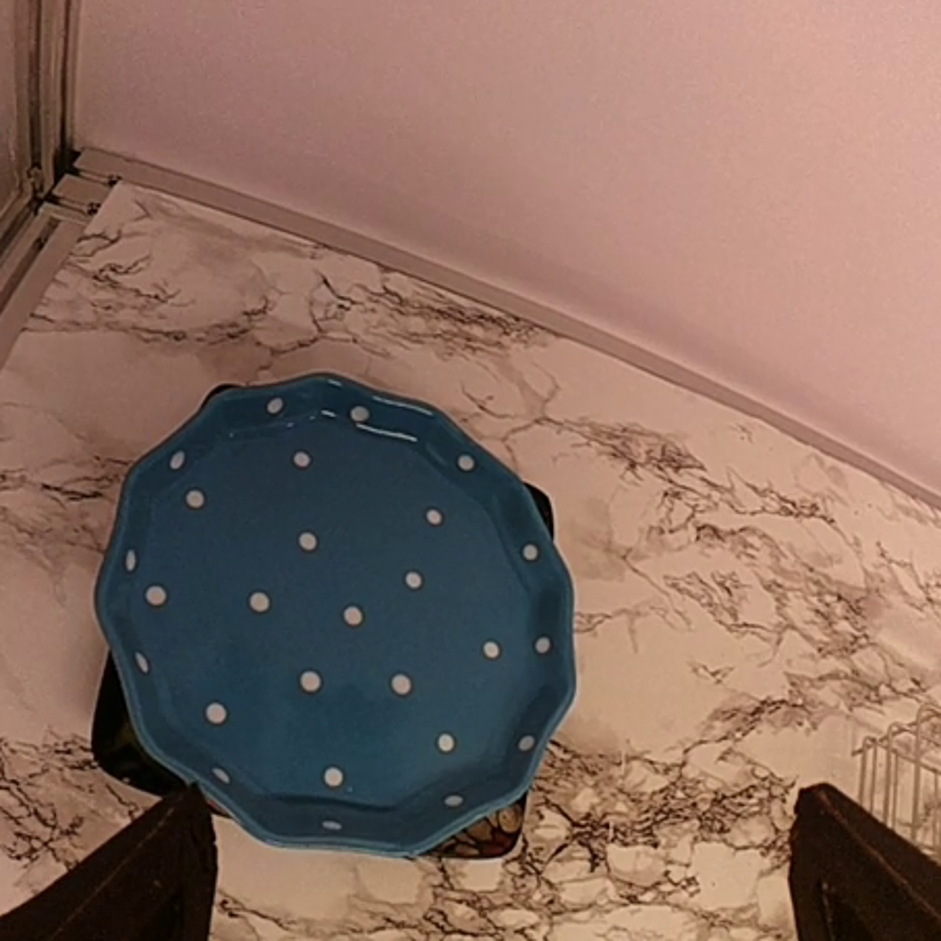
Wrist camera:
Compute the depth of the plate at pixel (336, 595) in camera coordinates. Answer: 272 mm
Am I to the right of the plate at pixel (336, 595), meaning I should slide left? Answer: yes
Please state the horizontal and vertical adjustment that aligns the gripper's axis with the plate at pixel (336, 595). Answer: left by 64 mm and down by 68 mm
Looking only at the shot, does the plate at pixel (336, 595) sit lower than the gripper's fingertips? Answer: no
